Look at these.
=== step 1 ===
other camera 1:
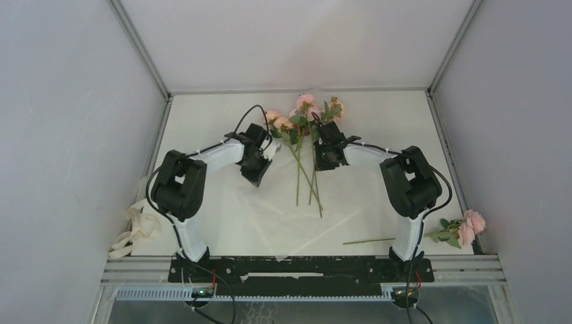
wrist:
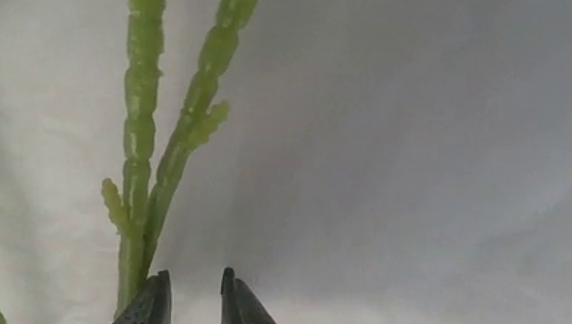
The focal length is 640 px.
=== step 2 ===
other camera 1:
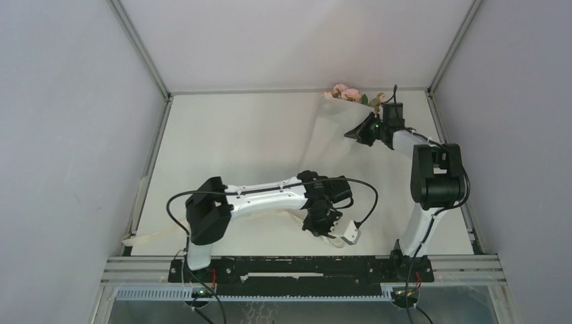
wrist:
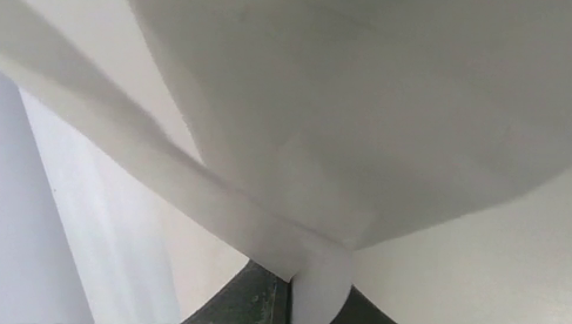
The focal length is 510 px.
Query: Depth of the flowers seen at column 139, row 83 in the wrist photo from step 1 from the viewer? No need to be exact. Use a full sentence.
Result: The distance between the camera and the flowers seen at column 139, row 83 in the wrist photo from step 1 comes out to 0.14 m.
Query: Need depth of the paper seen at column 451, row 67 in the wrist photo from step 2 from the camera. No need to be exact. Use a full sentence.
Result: Measured from the camera, the paper seen at column 451, row 67 in the wrist photo from step 2 is 0.18 m away.
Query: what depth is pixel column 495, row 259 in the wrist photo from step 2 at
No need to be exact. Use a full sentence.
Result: Seen from the camera, pixel column 495, row 259 in the wrist photo from step 2 lies at a depth of 0.18 m.
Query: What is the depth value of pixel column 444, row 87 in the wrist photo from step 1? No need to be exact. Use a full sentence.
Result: The range from the camera to pixel column 444, row 87 in the wrist photo from step 1 is 0.14 m.
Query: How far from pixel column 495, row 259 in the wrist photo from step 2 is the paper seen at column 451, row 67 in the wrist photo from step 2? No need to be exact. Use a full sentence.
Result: The paper seen at column 451, row 67 in the wrist photo from step 2 and pixel column 495, row 259 in the wrist photo from step 2 sit about 0.07 m from each other.
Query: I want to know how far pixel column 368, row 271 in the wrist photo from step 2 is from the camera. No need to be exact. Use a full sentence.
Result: Pixel column 368, row 271 in the wrist photo from step 2 lies at roughly 0.24 m from the camera.
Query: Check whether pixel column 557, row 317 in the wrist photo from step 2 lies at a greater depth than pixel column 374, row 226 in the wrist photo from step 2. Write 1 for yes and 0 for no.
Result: 0
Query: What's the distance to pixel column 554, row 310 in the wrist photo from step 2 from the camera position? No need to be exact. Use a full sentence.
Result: Pixel column 554, row 310 in the wrist photo from step 2 is at a depth of 0.17 m.
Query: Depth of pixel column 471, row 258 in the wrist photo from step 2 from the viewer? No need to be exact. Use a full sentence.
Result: The distance between the lens and pixel column 471, row 258 in the wrist photo from step 2 is 0.19 m.
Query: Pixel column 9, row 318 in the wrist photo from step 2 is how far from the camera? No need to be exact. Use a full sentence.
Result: From the lens, pixel column 9, row 318 in the wrist photo from step 2 is about 0.79 m away.
